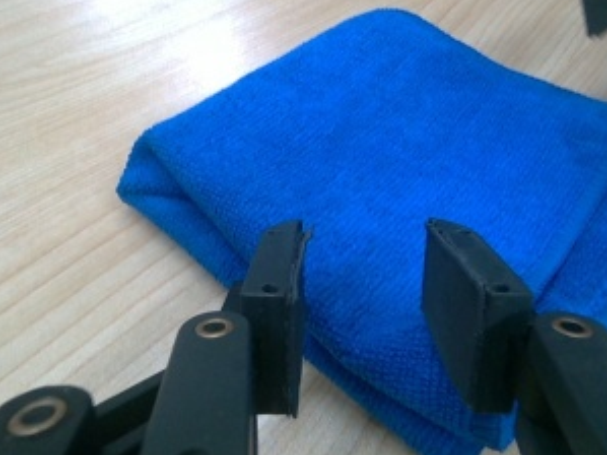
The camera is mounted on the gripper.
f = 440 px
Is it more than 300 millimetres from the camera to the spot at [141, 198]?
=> No
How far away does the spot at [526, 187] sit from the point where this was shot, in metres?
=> It's about 0.153 metres away.
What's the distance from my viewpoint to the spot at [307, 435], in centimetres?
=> 12.5 centimetres.
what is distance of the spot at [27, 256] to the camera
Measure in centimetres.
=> Estimated at 15.8 centimetres.
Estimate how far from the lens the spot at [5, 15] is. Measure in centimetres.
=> It's roughly 24.3 centimetres from the lens.
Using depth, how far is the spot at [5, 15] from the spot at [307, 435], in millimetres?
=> Somewhere around 265 millimetres.
